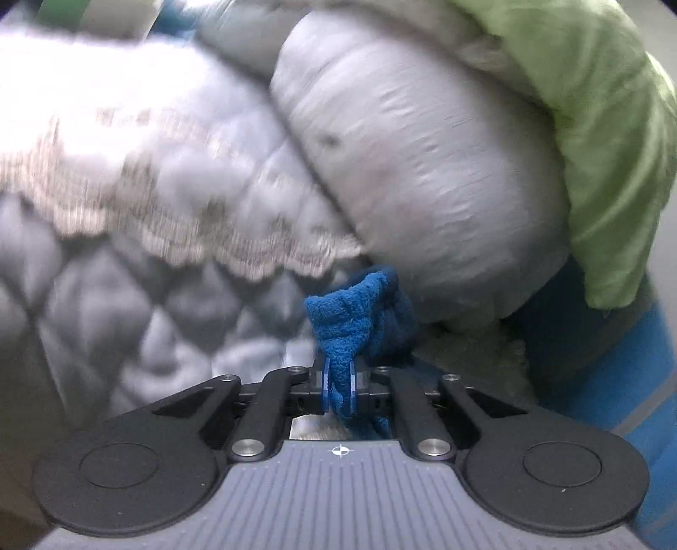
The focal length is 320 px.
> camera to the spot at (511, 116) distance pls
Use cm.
17.7
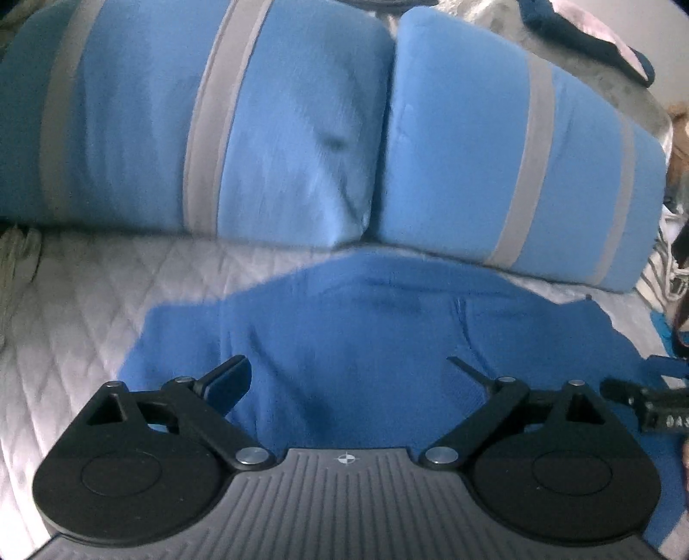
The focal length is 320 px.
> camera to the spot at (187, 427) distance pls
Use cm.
6.9
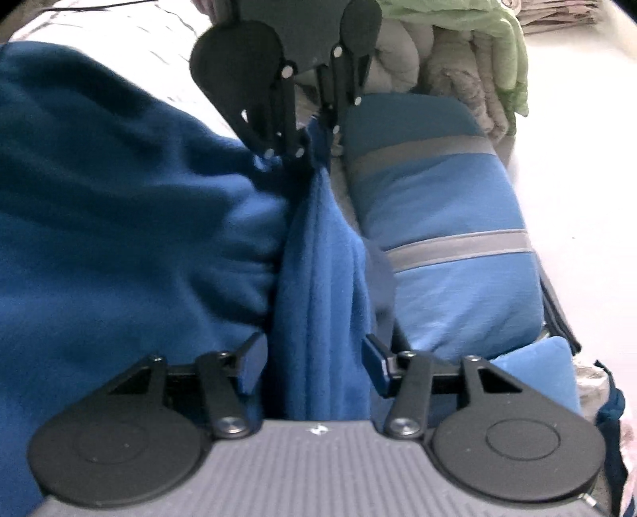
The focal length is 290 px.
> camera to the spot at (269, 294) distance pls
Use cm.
18.4
